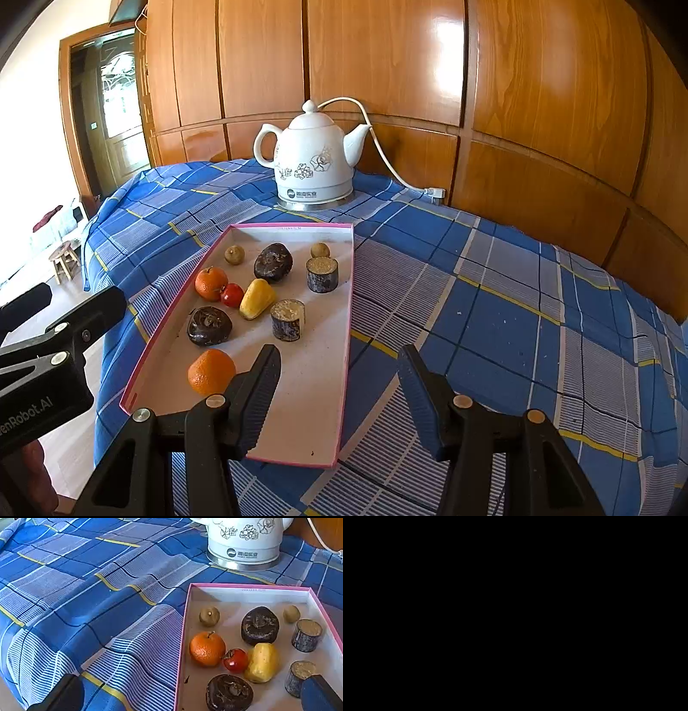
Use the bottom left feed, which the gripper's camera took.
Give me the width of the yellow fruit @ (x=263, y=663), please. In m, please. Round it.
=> approx. 0.03 metres
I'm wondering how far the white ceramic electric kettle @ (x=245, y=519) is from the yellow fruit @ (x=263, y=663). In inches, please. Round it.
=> approx. 11 inches
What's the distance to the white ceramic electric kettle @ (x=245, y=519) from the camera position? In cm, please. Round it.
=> approx. 43 centimetres
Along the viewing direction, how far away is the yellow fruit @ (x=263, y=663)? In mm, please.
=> approx. 254 millimetres
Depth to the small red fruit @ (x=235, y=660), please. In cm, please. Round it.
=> approx. 27 centimetres
